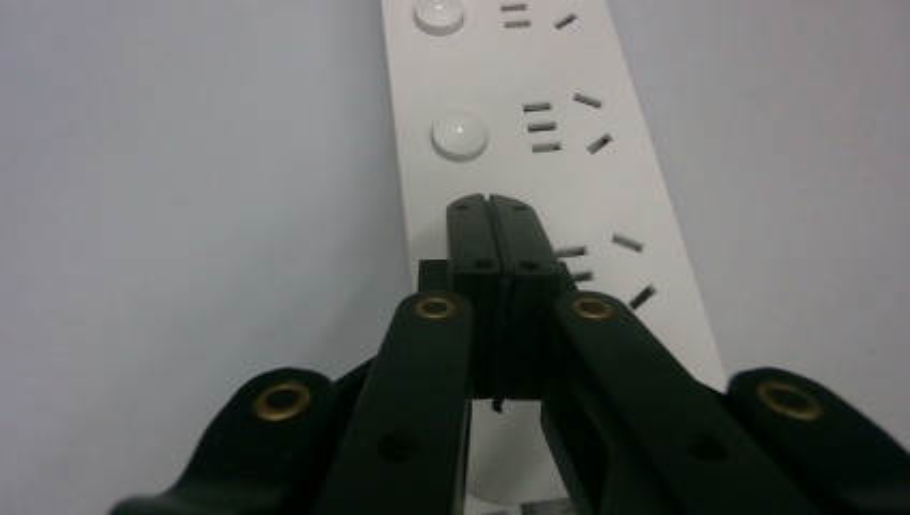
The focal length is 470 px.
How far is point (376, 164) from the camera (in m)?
0.158
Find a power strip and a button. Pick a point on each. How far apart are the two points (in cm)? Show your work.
Power strip: pixel (559, 162), depth: about 12.3 cm
Button: pixel (460, 136), depth: about 12.4 cm
Gap across the image: about 2.7 cm
Depth gap = 12.4 - 12.3 = 0.1 cm
Straight-line distance = sqrt(gap across the image^2 + depth gap^2) = sqrt(2.7^2 + 0.1^2) = 2.7 cm
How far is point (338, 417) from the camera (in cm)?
6.3
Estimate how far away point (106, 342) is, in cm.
13.6
